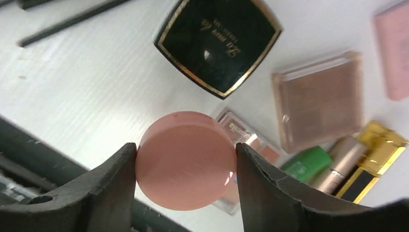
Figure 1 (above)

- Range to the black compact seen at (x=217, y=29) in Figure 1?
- Depth: 0.170 m.
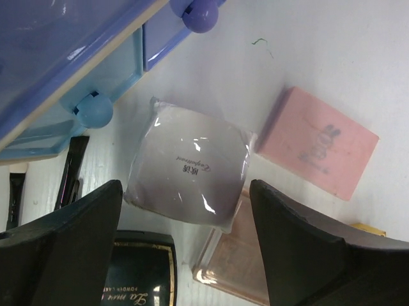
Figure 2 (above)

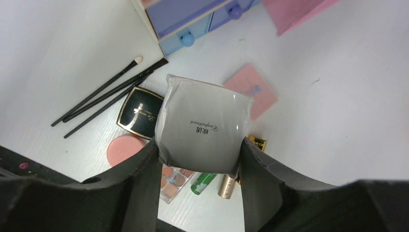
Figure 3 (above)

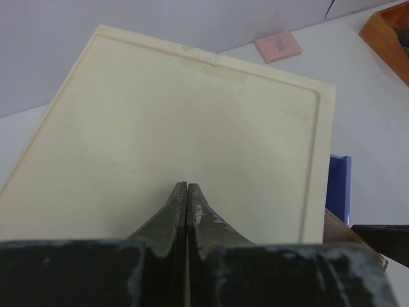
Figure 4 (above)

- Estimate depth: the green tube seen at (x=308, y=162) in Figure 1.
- The camera is 0.227 m from the green tube seen at (x=308, y=162) in Figure 1.
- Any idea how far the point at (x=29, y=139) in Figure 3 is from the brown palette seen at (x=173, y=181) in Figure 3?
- Roughly 0.221 m.
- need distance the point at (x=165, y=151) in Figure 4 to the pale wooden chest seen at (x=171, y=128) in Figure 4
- The distance is about 0.015 m.
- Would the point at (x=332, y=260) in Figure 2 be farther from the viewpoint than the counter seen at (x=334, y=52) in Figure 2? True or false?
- false
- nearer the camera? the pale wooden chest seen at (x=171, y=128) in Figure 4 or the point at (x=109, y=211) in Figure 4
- Should be the point at (x=109, y=211) in Figure 4.
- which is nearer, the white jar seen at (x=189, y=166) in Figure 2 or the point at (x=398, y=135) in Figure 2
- The nearer one is the white jar seen at (x=189, y=166) in Figure 2.
